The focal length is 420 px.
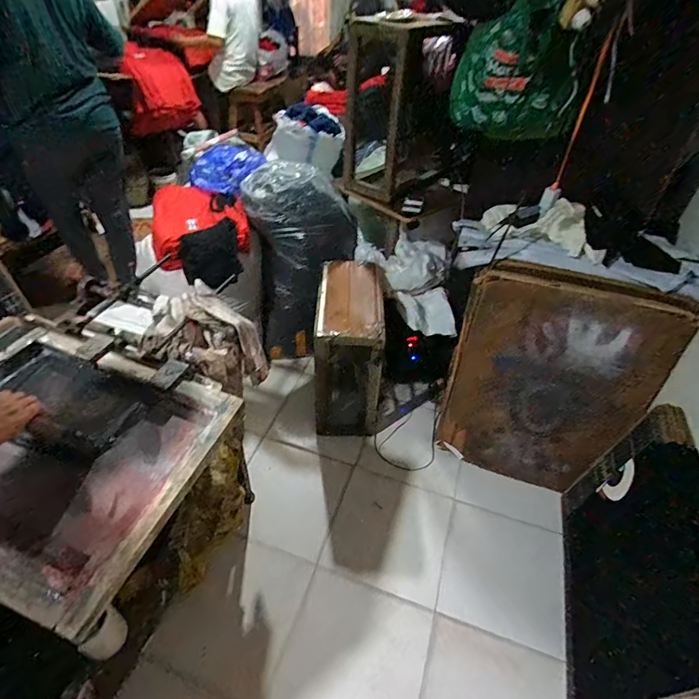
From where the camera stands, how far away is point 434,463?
5.560 ft

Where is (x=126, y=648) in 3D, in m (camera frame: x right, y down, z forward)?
(-0.588, 0.789, 1.114)

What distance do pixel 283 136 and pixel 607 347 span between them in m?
2.22

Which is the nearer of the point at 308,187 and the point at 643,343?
the point at 643,343

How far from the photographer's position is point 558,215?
50.89 inches

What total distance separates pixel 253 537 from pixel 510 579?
0.92m

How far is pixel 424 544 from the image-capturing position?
152.5 cm

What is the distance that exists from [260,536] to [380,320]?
2.944 feet

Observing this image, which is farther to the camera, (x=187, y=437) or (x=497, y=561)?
(x=497, y=561)

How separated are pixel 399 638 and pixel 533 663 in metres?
0.41

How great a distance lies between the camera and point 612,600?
1.26m

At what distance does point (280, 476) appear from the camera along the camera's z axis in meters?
1.62

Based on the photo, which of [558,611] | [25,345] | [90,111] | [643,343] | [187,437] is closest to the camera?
[187,437]

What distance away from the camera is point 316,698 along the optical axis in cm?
118.2

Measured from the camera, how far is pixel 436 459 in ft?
5.58

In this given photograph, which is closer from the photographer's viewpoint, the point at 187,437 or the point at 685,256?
the point at 187,437

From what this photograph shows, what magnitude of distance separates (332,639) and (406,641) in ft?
0.73

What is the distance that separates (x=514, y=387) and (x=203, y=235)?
1318 mm

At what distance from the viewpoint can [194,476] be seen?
2.631 ft

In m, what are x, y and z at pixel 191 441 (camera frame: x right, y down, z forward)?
(-0.325, 0.189, 0.865)

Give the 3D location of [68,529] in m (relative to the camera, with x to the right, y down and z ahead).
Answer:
(-0.497, 0.317, 0.745)

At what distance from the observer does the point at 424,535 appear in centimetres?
154.3

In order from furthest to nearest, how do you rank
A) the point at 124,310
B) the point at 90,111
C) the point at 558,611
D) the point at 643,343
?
the point at 90,111
the point at 558,611
the point at 643,343
the point at 124,310
